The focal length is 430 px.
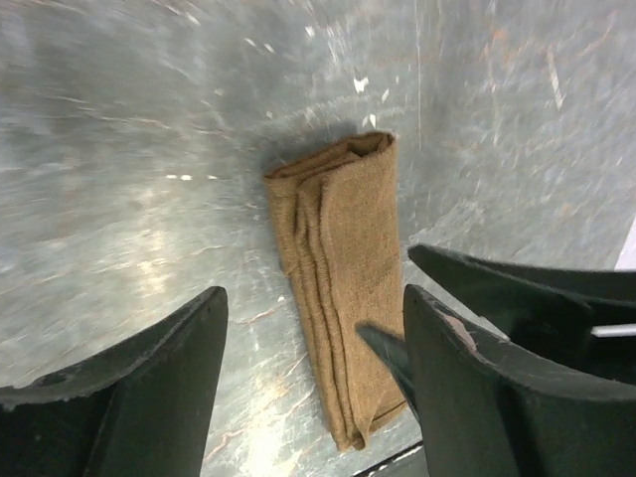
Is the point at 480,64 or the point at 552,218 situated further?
the point at 552,218

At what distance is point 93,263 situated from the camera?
0.203 metres

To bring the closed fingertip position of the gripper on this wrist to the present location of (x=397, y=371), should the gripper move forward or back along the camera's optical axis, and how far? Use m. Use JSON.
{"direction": "forward", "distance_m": 0.056}

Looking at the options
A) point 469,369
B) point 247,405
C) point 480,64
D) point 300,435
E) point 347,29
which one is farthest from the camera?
point 300,435

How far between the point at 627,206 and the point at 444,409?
2.189 ft

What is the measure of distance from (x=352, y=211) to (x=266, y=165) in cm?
5.5

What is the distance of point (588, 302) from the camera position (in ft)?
0.597

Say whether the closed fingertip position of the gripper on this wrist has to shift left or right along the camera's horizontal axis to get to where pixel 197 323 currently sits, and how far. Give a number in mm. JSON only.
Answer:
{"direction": "left", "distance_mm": 29}

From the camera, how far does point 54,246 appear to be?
0.624ft

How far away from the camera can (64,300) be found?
201 millimetres

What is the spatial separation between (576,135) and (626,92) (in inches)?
4.12

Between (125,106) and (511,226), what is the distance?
0.371 meters

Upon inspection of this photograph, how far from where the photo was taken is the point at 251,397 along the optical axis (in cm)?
29.6

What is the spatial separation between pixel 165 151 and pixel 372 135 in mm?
121

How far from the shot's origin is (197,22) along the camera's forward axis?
0.634 feet

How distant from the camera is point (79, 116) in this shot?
179mm

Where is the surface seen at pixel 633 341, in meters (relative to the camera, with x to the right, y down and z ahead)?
(0.137, 0.045, 0.184)

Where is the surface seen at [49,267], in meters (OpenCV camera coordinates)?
(-0.121, 0.013, 0.192)

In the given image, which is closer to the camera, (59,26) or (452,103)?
(59,26)

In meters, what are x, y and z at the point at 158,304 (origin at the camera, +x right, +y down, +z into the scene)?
(-0.086, 0.035, 0.230)

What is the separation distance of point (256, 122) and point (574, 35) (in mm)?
324

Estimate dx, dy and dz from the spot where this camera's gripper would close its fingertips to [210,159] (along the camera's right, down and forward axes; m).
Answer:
(-0.053, -0.059, 0.070)

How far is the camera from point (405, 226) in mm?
330

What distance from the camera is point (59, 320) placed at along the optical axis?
203 mm

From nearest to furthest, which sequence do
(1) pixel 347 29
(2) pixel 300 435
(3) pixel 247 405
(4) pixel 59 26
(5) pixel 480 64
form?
1. (4) pixel 59 26
2. (1) pixel 347 29
3. (3) pixel 247 405
4. (5) pixel 480 64
5. (2) pixel 300 435

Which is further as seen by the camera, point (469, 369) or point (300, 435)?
point (300, 435)

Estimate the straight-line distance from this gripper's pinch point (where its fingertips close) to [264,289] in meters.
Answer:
0.125
